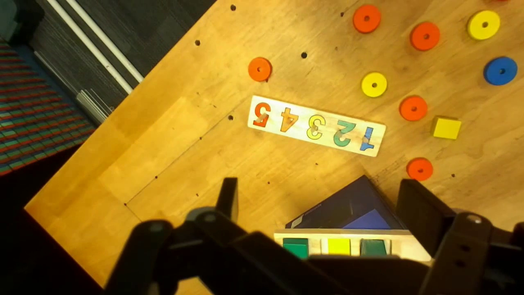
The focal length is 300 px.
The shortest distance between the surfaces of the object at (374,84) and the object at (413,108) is 0.03 m.
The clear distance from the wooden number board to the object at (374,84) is 0.04 m.
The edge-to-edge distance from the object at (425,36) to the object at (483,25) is 0.04 m.
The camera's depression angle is 70 degrees.
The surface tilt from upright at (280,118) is 89 degrees.
